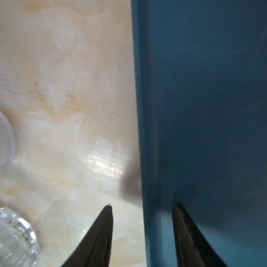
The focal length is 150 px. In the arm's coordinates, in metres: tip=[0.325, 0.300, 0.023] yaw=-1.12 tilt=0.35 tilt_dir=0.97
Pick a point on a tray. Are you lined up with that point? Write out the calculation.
Tray: pixel (258, 115)
Spot straight below the gripper: (145, 207)
Gap right in the picture ≈ 0.060 m
Gap up in the picture ≈ 0.060 m
Picture right, in the arm's axes = (cos(yaw), sin(yaw)) = (cos(-1.12), sin(-1.12)) = (0.436, -0.900)
Picture up, in the arm's axes = (-sin(yaw), cos(yaw)) = (0.900, 0.436)
Move = gap right × picture right + gap up × picture up = 0.060 × (0.436, -0.900) + 0.060 × (0.900, 0.436) = (0.080, -0.028) m
Goal = tip + move = (0.325, 0.300) + (0.080, -0.028) = (0.405, 0.272) m
Length of the move = √(0.080² + (-0.028)²) = 0.085 m
Lined up (within 0.02 m)? 0.085 ≥ 0.02, so no
